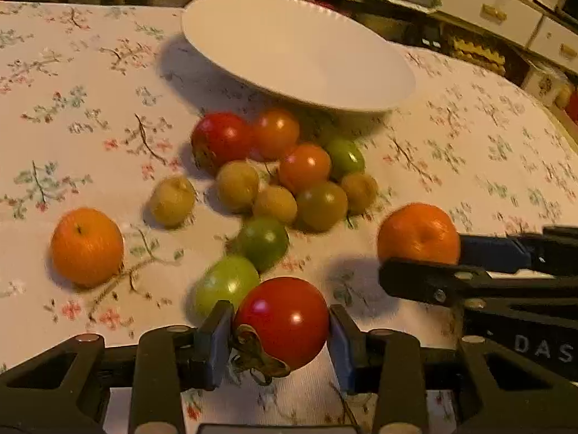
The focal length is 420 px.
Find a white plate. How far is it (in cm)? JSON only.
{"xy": [299, 50], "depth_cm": 37.9}
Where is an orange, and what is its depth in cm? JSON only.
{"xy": [85, 244], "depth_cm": 17.2}
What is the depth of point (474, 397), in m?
0.070
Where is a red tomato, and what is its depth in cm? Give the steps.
Position in the image: (222, 138)
Edge pixels: (193, 152), (249, 125)
Apparent size = sqrt((249 - 193)^2 + (152 - 125)^2) = 62 px
Real size ≈ 3.8 cm
Distance = focal length * real size / apparent size = 420 * 3.8 / 62 = 25.7 cm
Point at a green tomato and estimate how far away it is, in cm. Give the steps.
Position in the image: (231, 277)
Edge pixels: (201, 315), (247, 259)
Apparent size = sqrt((247 - 201)^2 + (315 - 259)^2) = 72 px
Real size ≈ 3.4 cm
Distance = focal length * real size / apparent size = 420 * 3.4 / 72 = 19.8 cm
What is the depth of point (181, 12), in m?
0.397
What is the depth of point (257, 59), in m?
0.352
